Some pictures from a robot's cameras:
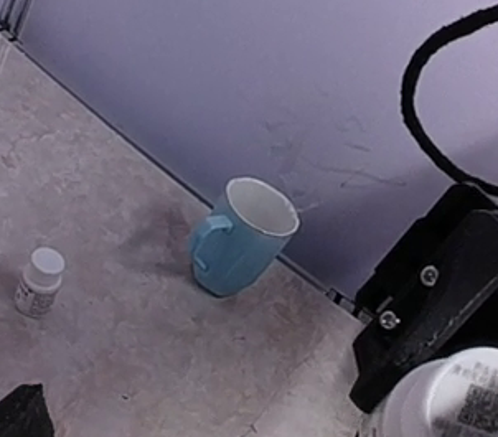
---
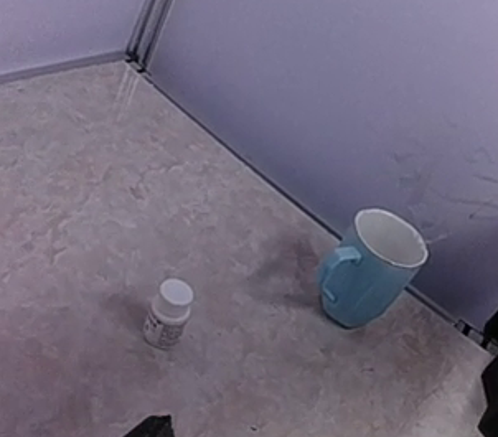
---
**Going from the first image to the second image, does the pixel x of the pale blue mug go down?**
no

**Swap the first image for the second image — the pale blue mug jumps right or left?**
right

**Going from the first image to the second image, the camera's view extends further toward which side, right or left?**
left

